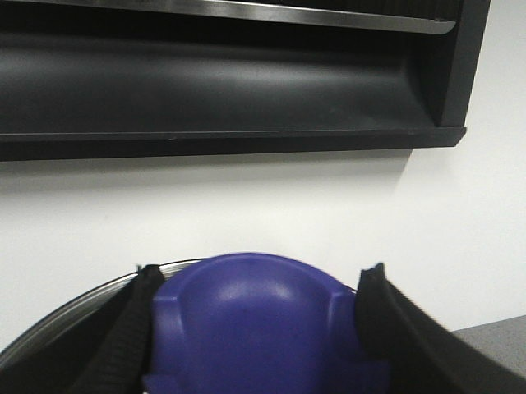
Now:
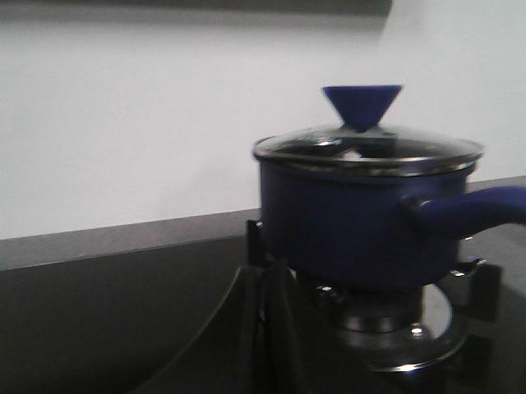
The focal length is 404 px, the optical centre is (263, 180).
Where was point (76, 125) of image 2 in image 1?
[30, 310]
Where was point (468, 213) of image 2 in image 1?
out of view
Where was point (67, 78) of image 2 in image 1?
[21, 259]
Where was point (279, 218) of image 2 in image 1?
out of view
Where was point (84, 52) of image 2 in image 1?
[43, 229]
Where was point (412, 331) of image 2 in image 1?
out of view
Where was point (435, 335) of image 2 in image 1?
out of view
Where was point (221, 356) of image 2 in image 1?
on the gripper
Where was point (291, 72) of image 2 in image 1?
[292, 228]
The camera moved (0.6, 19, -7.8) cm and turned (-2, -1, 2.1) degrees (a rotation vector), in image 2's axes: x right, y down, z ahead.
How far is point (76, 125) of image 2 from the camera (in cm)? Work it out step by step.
In image 1: (30, 310)
Lens distortion: small
Without the rotation = (30, 310) rotated by (2, 1, -2.1) degrees = (46, 302)
Parallax in y = 302 - 125 = 177 px
Pixels from centre = 302 - 180 = 122 px
Depth = (focal length × move down - pixels from centre × move ahead) / parallax = (404 × 19 - 122 × (-7.8)) / 177 = (7676 - (-951.6)) / 177 = 8627.6 / 177 = 48.7 cm
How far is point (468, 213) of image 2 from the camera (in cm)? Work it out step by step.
In image 1: out of view, so can't triangulate
Estimated depth ≈ 21.0 cm
